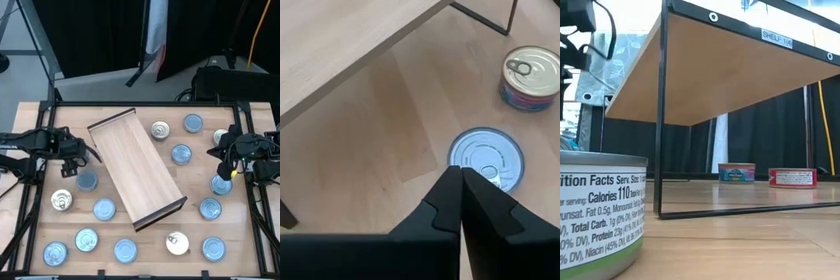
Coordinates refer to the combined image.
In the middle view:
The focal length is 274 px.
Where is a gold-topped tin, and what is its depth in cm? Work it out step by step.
Location: (535, 77)
Endpoints: (525, 111), (541, 47)
Span in the image = √((541 − 525)² + (111 − 47)²) = 66 px
Real span ≈ 8.8 cm
Depth = focal length × real span ÷ span in the image = 274 × 8.8 ÷ 66 = 36.5 cm
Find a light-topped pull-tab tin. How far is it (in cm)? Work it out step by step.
Location: (486, 159)
Endpoints: (456, 139), (523, 171)
Span in the image = √((523 − 456)² + (171 − 139)²) = 74 px
Real span ≈ 8.1 cm
Depth = focal length × real span ÷ span in the image = 274 × 8.1 ÷ 74 = 30.0 cm
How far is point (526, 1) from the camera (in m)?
0.475
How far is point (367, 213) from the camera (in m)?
0.304
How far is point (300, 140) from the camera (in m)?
0.351
